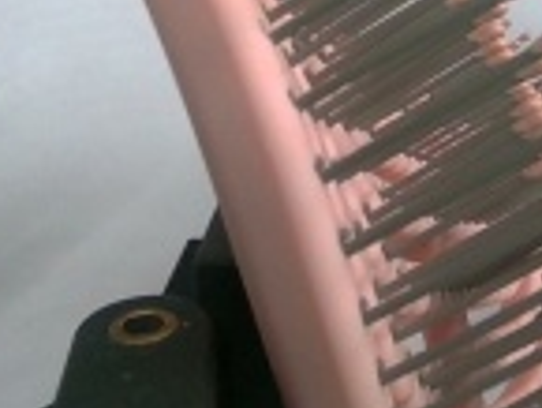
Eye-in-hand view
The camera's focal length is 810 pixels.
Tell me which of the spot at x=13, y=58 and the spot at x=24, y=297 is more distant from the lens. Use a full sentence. Of the two, the spot at x=13, y=58 and the spot at x=24, y=297, the farther is the spot at x=13, y=58.
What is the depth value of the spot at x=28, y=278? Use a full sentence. In camera coordinates, the spot at x=28, y=278 has a depth of 208 mm.
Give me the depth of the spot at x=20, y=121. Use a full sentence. In this image, the depth of the spot at x=20, y=121 is roughly 234 mm.
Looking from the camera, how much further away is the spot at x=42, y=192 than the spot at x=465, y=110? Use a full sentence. The spot at x=42, y=192 is farther from the camera than the spot at x=465, y=110 by 150 mm.
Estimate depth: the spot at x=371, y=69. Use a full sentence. Looking through the camera, the spot at x=371, y=69 is about 74 mm away.
